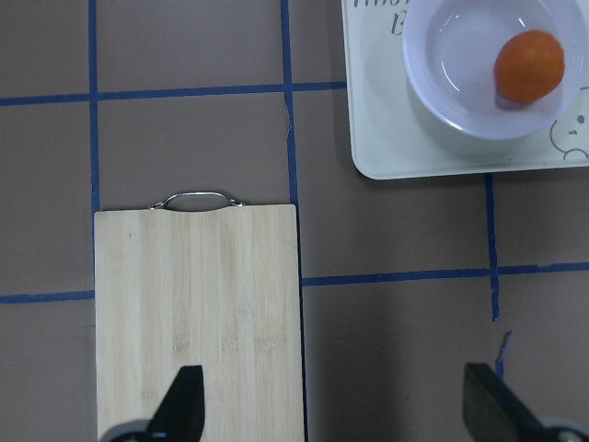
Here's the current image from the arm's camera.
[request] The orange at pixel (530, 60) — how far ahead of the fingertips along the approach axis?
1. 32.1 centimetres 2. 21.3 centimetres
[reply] 1.
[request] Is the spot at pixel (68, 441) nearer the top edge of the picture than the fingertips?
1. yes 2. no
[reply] 2.
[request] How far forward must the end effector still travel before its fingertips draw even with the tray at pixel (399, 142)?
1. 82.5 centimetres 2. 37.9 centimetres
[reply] 2.
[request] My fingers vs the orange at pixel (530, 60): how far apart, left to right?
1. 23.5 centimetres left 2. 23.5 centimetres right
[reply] 2.
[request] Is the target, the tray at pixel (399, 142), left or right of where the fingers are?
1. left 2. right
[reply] 2.
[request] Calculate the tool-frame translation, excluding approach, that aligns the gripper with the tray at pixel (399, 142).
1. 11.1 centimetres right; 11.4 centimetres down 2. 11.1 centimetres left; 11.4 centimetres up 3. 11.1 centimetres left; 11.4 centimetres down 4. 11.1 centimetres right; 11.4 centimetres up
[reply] 4.
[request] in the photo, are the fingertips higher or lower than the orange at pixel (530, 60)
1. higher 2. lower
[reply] 2.
